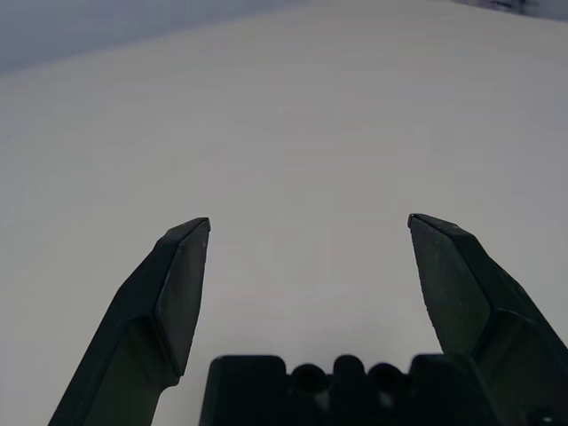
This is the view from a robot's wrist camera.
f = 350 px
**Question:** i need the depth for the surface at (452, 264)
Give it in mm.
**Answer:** About 95 millimetres.

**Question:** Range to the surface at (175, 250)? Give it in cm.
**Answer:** I'd say 9.7 centimetres.

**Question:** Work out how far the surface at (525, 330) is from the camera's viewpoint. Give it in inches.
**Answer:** I'd estimate 2.9 inches.

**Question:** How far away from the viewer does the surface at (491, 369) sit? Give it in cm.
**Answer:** The camera is 8.2 centimetres from the surface at (491, 369).

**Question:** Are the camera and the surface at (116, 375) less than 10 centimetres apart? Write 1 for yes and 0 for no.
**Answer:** 1

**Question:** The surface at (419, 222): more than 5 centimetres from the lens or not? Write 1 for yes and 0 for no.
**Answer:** 1

